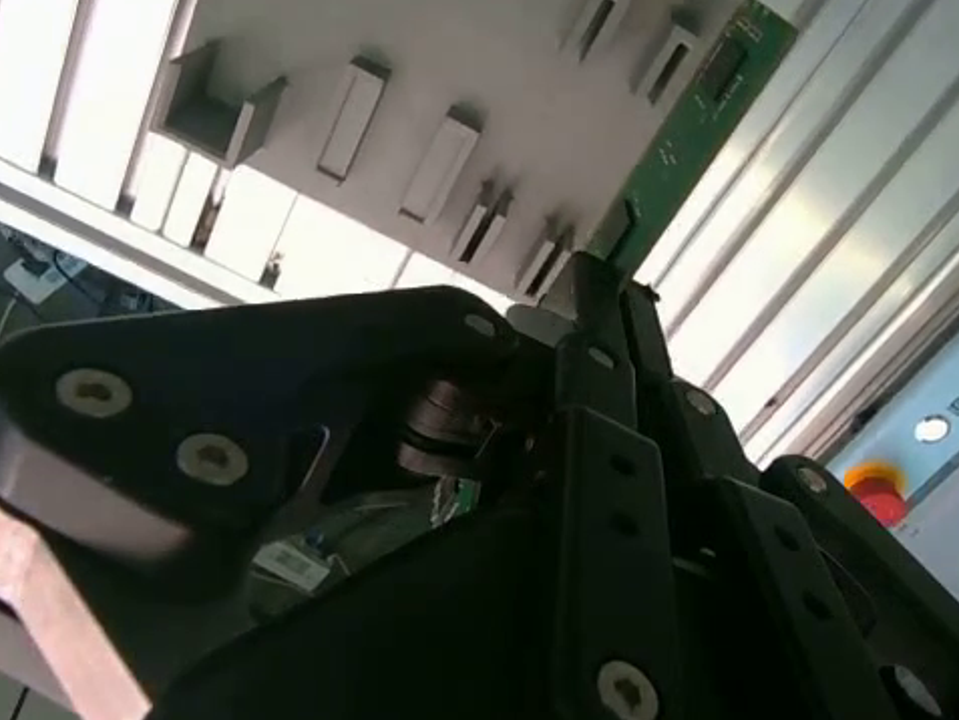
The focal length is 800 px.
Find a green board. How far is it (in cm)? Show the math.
Position in the image: (752, 45)
Endpoints: (611, 260), (773, 13)
Size in pixels = √((773 − 611)² + (260 − 13)²) = 295 px
Actual size ≈ 5.8 cm
Depth = focal length × actual size / size in pixels = 800 × 5.8 / 295 = 15.7 cm
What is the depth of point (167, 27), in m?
0.36
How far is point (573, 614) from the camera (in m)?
0.07
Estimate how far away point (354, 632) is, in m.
0.07
